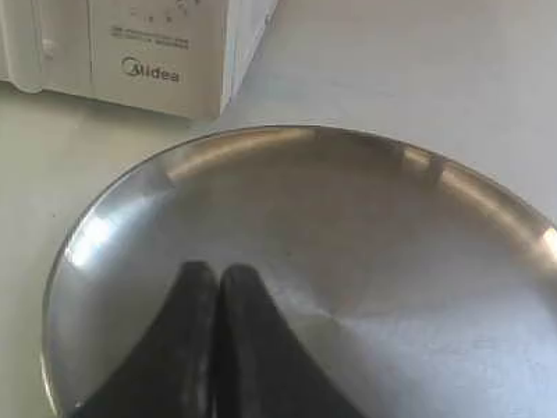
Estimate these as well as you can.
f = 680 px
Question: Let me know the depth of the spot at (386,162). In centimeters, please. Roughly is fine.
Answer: 41 centimeters.

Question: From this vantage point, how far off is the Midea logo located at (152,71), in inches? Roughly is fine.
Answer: 16 inches.

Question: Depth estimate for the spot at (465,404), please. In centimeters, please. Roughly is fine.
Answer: 31 centimeters.

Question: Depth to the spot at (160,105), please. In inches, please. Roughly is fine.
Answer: 17 inches.

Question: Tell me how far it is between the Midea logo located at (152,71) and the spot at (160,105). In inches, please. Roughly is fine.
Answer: 1 inch.

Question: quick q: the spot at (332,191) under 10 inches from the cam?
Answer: No.

